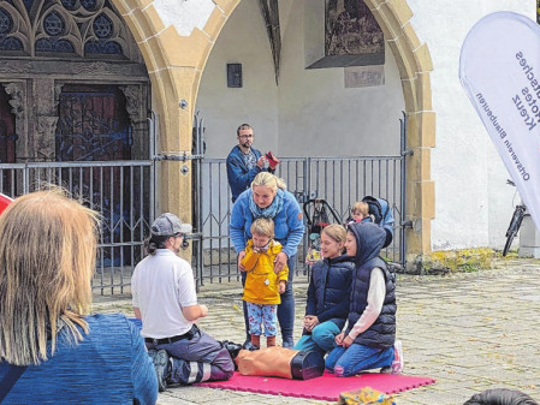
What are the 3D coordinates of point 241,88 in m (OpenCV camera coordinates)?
(-0.42, -1.68, 15.17)

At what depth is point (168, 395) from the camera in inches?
259

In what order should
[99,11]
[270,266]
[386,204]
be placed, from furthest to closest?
[99,11], [386,204], [270,266]

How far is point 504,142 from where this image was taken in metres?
5.80

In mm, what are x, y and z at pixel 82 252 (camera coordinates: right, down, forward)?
(-439, 118, 2424)

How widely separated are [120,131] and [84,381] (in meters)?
11.7

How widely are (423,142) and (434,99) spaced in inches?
22.9

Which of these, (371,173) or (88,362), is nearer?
(88,362)

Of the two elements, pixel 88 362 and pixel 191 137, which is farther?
pixel 191 137

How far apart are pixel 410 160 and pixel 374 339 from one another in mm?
6553

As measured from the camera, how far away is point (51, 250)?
7.83 feet

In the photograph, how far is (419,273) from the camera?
1337cm

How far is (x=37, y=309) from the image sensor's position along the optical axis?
241 cm

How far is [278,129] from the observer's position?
1574 cm

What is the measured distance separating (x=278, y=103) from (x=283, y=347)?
28.4ft

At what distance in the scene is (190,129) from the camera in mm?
11225

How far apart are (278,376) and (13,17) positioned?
24.4ft

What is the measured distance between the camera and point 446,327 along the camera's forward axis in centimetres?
944

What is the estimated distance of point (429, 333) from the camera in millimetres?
9127

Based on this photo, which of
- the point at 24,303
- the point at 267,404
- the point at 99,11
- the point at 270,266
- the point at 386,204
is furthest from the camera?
the point at 99,11

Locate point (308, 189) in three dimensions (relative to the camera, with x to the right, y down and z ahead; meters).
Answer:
(0.48, -0.17, 12.91)

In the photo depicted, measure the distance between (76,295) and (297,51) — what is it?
43.7 ft

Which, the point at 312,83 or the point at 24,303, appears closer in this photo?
the point at 24,303
